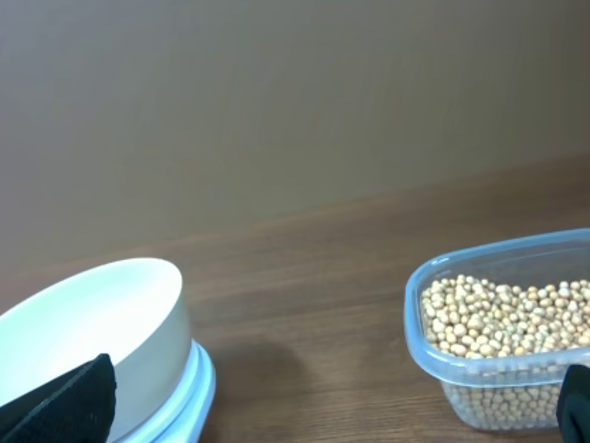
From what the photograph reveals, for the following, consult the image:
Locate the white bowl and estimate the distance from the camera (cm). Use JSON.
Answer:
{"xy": [57, 344], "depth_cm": 39.6}

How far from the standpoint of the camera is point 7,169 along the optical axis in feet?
2.254

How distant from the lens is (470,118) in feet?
1.826

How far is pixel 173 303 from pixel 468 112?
42.5 cm

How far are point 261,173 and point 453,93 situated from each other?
270mm

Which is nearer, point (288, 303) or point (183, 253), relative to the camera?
point (288, 303)

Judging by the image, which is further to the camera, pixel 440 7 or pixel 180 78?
pixel 180 78

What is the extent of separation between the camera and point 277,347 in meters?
0.407

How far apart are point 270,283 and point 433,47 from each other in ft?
1.089

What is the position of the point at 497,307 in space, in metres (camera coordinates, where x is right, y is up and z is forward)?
(0.134, -0.057, 0.293)

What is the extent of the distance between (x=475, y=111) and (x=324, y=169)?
8.17 inches

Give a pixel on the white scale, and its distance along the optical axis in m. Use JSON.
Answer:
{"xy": [173, 409], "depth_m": 0.324}

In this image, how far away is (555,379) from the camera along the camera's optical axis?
0.216 m

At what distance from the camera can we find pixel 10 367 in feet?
1.208

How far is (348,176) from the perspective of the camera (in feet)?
2.025

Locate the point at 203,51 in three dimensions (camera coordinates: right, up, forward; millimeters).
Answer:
(-110, 206, 568)

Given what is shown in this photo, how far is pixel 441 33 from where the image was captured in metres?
0.517

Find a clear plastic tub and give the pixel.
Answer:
(556, 323)

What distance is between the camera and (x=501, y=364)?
224mm
